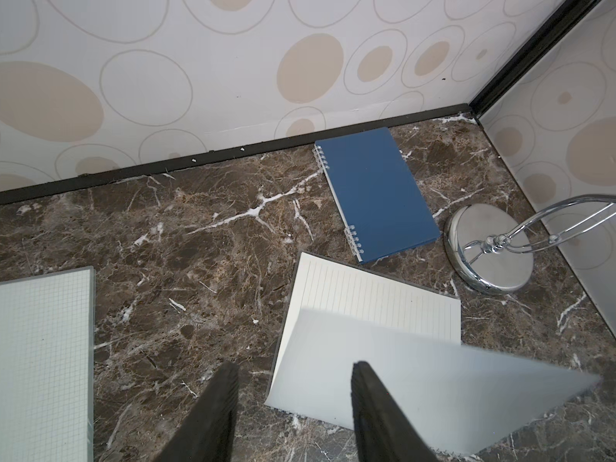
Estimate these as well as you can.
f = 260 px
**Relative to the dark-blue notebook seen at 387,218, which way is the white notebook seen at 10,401 in the photo: right or left?**
left

**Is the end effector positioned to the left of the lined top page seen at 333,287? (yes/no)**
yes

**would the gripper's fingertips end up beyond the dark-blue notebook seen at 387,218 after going 720 mm forward? (yes/no)**
yes

**Can you tell me whether moving the gripper 80 mm forward would bring its fingertips beyond the white notebook seen at 10,401? (yes/no)**
no

